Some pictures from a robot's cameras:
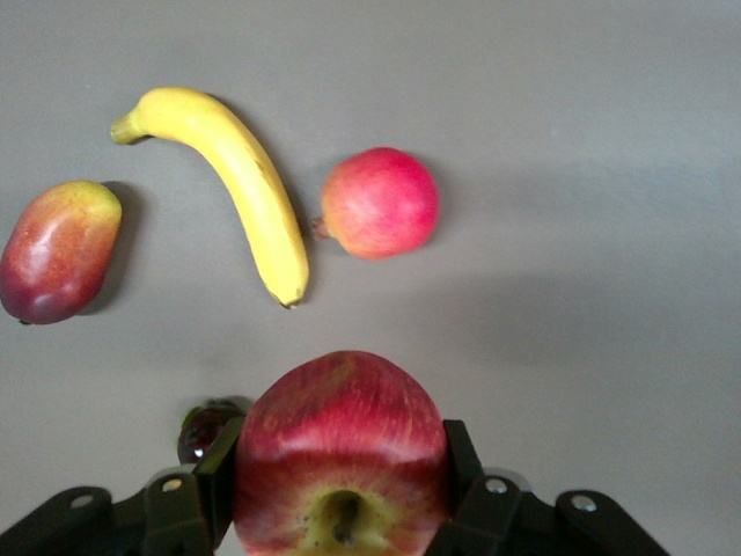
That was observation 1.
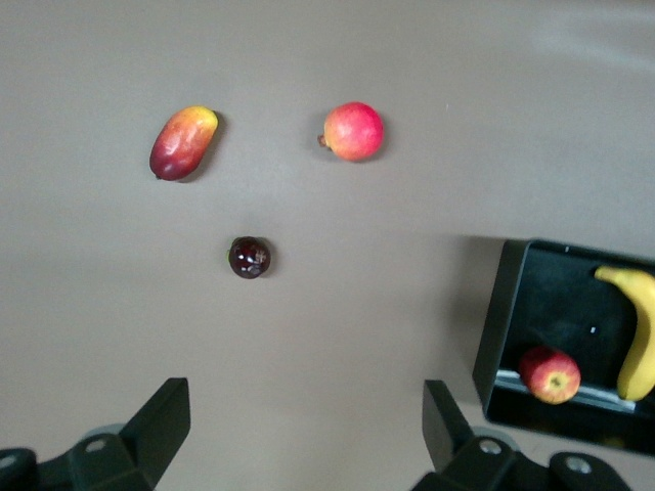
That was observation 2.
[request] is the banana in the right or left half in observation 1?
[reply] left
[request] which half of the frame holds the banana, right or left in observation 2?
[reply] right
